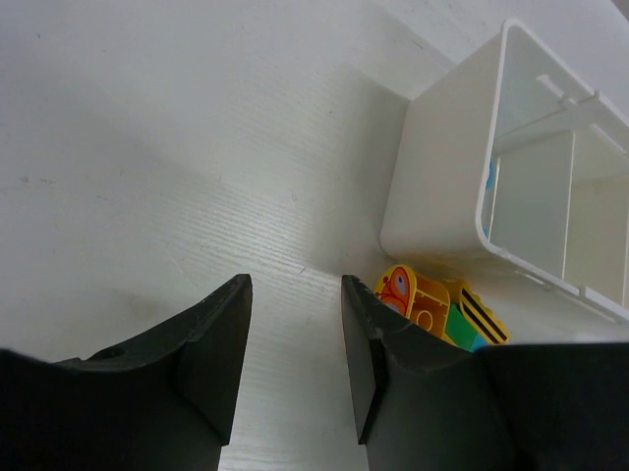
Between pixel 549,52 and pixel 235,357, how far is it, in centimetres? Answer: 25.9 cm
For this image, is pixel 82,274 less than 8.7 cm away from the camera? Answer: no
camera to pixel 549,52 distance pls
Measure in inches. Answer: 9.3 in
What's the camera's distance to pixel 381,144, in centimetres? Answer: 28.1 cm
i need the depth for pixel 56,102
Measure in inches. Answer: 7.2 in
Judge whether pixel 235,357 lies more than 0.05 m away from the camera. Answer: yes
